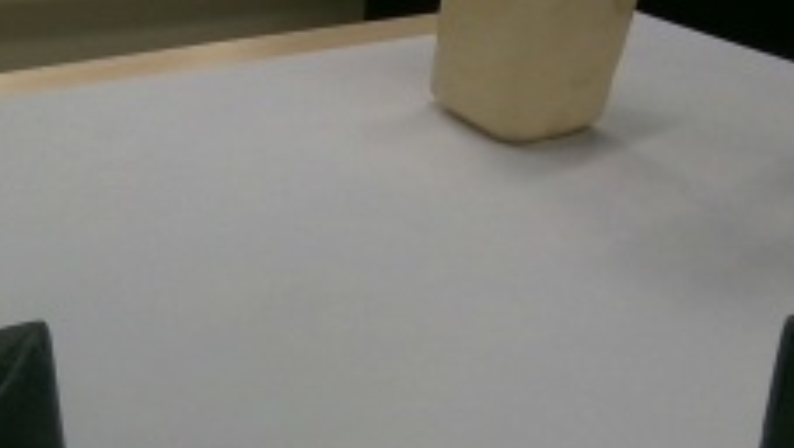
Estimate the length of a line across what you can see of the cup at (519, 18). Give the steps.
True size ~ 9.7 cm
Edge pixels: (443, 3), (625, 39)
Apparent size = sqrt((625 - 443)**2 + (39 - 3)**2) = 186 px
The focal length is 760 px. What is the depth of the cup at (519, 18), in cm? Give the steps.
Distance = focal length * true size / apparent size = 760 * 9.7 / 186 = 39.6 cm
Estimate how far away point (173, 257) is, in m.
0.294
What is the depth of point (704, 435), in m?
0.238
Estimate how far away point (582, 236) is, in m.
0.335
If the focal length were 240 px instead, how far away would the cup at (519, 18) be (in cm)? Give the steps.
Distance = focal length * true size / apparent size = 240 * 9.7 / 186 = 12.5 cm
